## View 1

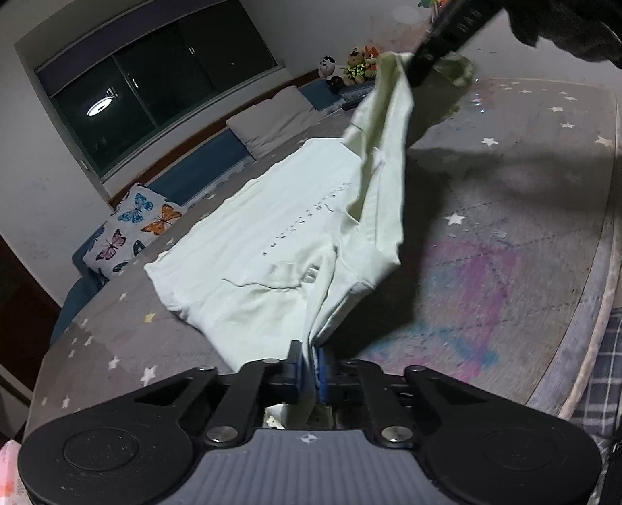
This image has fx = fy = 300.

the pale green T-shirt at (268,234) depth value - 0.33 metres
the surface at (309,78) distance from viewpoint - 2.39 metres
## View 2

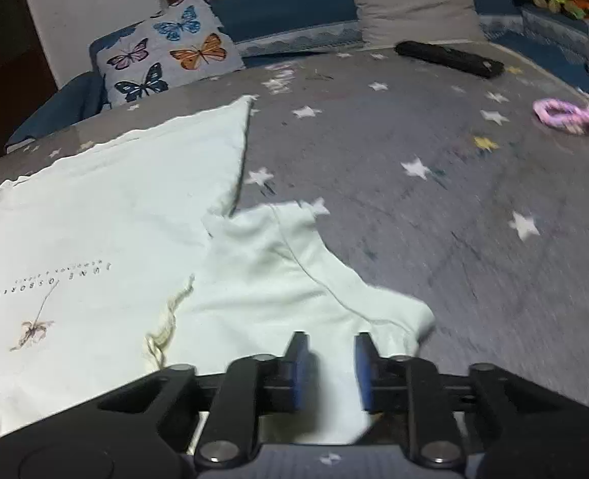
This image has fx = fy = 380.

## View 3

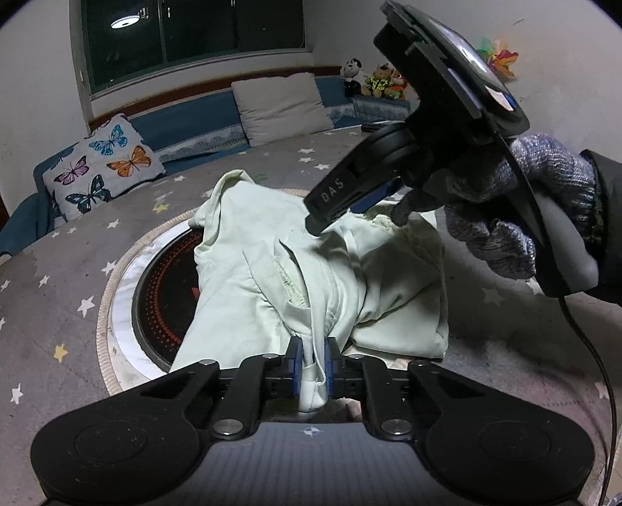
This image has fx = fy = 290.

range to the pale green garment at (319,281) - 0.18 metres
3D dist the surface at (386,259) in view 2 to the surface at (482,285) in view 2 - 0.06 metres
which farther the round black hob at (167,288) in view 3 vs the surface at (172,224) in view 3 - the surface at (172,224) in view 3
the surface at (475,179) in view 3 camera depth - 0.11 metres
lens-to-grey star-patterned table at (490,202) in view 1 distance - 0.21 metres
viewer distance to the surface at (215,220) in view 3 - 0.29 metres
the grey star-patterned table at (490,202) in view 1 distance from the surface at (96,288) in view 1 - 1.95 metres
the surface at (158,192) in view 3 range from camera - 0.41 metres
